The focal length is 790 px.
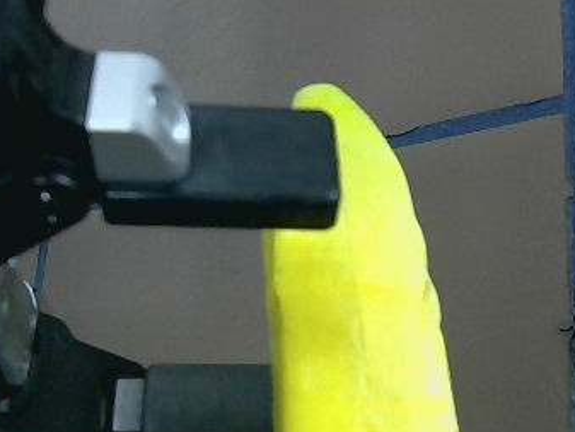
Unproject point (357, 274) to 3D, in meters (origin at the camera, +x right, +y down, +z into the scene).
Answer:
(0.013, 0.011, 0.142)

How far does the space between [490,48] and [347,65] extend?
91mm

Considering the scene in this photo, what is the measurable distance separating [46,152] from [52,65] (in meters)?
0.013

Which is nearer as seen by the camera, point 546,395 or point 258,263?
point 546,395

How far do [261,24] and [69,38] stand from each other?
0.213 metres

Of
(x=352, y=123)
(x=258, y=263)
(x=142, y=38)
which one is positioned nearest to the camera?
(x=352, y=123)

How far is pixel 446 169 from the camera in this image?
16.37 inches

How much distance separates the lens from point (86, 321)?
1.813 feet

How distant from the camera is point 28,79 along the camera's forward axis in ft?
0.392

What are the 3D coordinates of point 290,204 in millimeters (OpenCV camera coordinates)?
(1, -2, 134)

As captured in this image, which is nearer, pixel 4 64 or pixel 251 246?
pixel 4 64

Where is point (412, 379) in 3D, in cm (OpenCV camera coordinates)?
(2.2, 2.8, 13.4)

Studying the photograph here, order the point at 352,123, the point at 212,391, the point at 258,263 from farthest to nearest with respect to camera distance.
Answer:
1. the point at 258,263
2. the point at 212,391
3. the point at 352,123

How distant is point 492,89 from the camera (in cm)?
41.4

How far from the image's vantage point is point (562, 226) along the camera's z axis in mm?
369

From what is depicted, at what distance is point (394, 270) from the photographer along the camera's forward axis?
0.468 feet

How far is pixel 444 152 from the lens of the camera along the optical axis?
0.420 meters

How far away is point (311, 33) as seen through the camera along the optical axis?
0.505 m

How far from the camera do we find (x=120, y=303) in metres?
0.537

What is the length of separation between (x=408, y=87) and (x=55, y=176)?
0.338m

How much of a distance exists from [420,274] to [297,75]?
1.216 ft

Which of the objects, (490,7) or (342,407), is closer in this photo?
(342,407)
